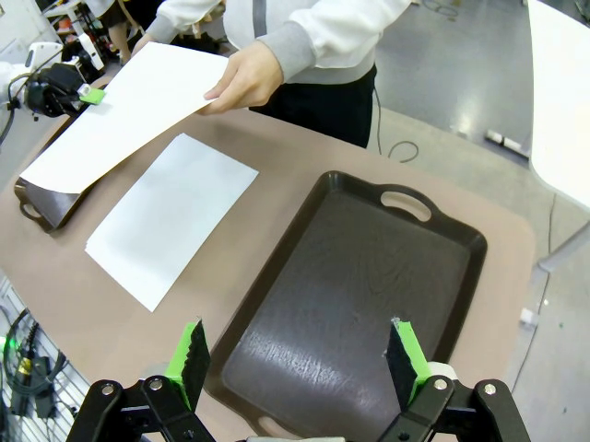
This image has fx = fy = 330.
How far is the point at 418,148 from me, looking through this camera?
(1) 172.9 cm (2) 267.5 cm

1

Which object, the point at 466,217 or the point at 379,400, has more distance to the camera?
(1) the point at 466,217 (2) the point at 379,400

1

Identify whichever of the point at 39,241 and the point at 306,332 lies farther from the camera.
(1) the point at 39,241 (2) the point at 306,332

1

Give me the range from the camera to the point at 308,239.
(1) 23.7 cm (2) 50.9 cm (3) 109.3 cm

2

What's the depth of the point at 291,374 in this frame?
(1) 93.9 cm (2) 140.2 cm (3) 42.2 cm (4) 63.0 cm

3

